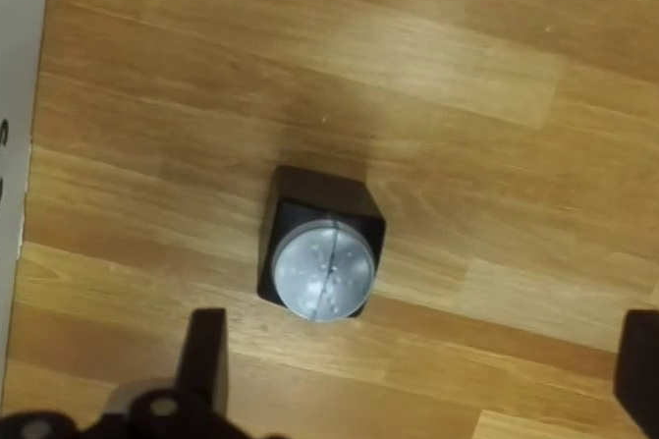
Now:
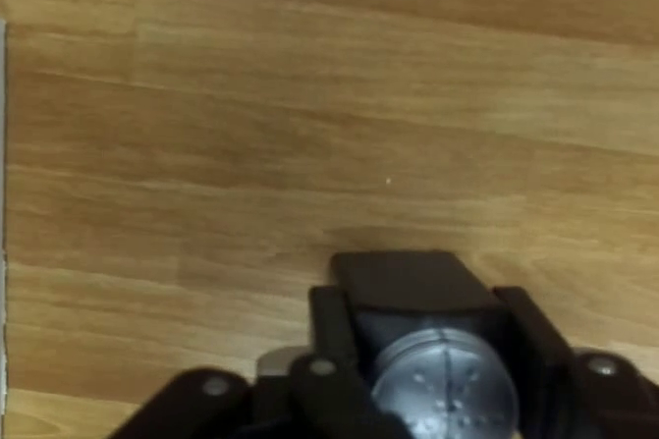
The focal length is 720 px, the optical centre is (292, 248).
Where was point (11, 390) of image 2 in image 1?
[25, 242]
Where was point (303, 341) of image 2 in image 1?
[250, 230]
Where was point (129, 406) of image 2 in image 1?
[112, 264]
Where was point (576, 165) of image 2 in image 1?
[461, 124]
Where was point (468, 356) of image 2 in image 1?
[348, 241]
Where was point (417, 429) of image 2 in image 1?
[305, 280]
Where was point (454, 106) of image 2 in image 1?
[378, 70]
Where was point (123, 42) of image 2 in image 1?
out of view
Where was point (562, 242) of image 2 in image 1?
[445, 180]
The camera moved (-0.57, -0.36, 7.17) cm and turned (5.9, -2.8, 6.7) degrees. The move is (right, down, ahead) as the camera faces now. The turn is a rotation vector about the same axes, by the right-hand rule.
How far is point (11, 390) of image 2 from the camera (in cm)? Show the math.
In image 1: (25, 242)
Lens distortion: small
Without the rotation = (25, 242) rotated by (-5.9, 2.8, -6.7) degrees = (68, 345)
Disparity in x = 68 - 11 = 57 px
Pixels from centre = 68 - 292 = -224 px
Depth = (focal length · move right - pixels from centre · move ahead) / disparity = (720 · (-0.57) - (-224) · 7.17) / 57 = (-410.4 - (-1606.08)) / 57 = 1195.68 / 57 = 21.0 cm
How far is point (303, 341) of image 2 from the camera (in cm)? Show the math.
In image 1: (250, 230)
Lens distortion: small
Without the rotation = (250, 230) rotated by (-5.9, 2.8, -6.7) degrees = (288, 307)
Disparity in y = 307 - 341 = -34 px
Pixels from centre = 307 - 248 = 59 px
Depth = (focal length · move down - pixels from centre · move ahead) / disparity = (720 · (-0.36) - 59 · 7.17) / (-34) = (-259.2 - 423.03) / (-34) = -682.23 / (-34) = 20.1 cm
